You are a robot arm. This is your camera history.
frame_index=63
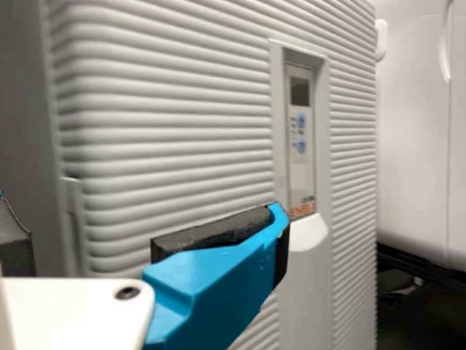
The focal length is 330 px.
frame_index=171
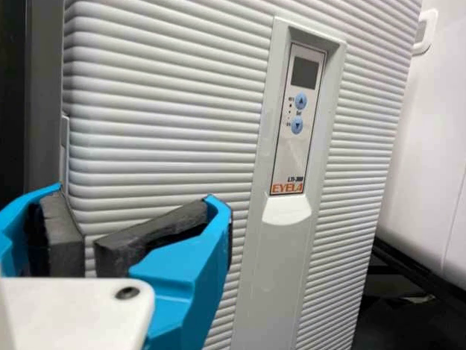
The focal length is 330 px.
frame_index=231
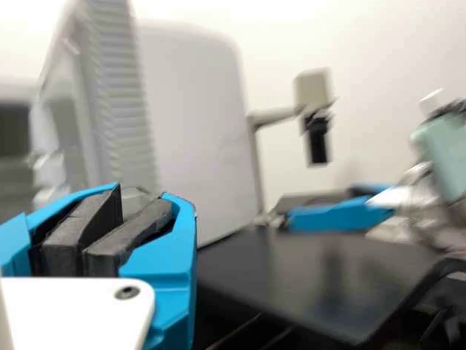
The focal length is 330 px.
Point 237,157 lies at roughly 55.6 centimeters from the camera.
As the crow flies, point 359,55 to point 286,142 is 30.7 centimeters.
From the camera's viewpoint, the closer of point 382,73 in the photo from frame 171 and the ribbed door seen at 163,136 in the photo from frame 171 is the ribbed door seen at 163,136 in the photo from frame 171.
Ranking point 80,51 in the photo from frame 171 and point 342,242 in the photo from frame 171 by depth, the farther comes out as point 342,242 in the photo from frame 171.
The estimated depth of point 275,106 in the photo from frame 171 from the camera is 22.2 centimeters.
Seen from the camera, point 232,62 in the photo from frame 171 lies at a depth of 19.6 centimeters.
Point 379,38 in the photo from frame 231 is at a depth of 82.9 centimeters.
